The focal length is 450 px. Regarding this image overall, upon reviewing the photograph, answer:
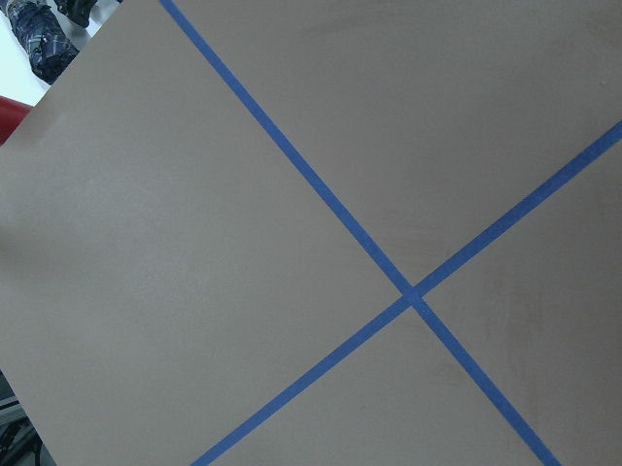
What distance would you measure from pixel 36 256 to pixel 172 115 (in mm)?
218

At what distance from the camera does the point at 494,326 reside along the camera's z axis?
0.345 metres

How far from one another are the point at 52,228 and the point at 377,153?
13.72 inches

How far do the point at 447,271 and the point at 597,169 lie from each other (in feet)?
0.423

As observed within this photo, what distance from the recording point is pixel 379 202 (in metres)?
0.373

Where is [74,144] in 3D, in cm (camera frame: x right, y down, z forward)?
(-24.7, -9.5, 47.0)

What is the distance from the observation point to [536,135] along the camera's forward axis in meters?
0.338

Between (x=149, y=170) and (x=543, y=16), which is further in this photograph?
(x=149, y=170)

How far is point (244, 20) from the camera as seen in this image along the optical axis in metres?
0.414

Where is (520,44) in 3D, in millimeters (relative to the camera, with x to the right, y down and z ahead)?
(159, -146, 343)

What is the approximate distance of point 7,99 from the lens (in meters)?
0.526

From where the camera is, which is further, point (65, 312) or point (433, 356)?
point (65, 312)

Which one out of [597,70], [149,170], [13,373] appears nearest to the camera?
[597,70]

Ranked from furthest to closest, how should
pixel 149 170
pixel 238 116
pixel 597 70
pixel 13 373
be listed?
pixel 13 373
pixel 149 170
pixel 238 116
pixel 597 70

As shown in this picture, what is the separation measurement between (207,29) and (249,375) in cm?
32.3

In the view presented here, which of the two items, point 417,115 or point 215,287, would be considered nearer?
point 417,115

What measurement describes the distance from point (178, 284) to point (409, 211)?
0.225 m

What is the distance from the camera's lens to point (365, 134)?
0.378m

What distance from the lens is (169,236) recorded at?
17.06 inches

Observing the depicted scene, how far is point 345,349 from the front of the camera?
1.245 ft

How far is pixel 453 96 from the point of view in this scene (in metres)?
0.357

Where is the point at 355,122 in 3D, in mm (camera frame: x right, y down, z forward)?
(37, -95, 381)

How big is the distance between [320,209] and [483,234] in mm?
133
